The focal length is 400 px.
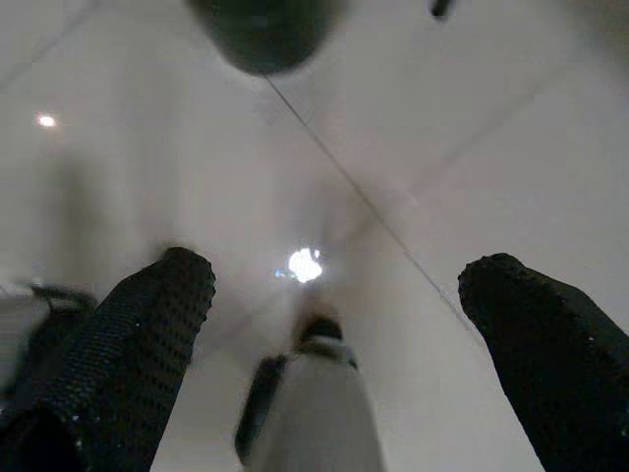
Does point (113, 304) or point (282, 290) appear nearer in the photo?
point (113, 304)

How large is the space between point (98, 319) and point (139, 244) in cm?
63.5

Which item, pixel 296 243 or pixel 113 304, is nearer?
pixel 113 304

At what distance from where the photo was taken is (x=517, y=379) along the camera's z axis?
0.085 m

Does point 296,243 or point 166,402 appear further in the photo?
point 296,243

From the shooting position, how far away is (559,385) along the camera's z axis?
71 millimetres

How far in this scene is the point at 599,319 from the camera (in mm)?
65

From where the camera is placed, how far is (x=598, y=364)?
0.061 meters

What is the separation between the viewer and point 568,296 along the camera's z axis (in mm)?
70

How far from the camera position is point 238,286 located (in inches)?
25.24

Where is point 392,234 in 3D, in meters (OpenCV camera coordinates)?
(0.132, 0.003, 0.639)

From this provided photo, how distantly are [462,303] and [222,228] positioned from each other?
56.3 centimetres

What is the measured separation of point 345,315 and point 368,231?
141 millimetres

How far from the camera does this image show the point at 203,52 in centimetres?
63.9

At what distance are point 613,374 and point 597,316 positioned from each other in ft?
0.036

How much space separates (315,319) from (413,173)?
0.930ft

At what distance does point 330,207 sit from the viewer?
2.093 feet

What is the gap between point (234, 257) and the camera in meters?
0.640

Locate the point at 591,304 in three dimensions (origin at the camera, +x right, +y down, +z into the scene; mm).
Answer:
(51, 13, 70)

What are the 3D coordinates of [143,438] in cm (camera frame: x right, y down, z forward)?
(-2.8, 3.4, 6.6)

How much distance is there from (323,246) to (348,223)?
0.177ft
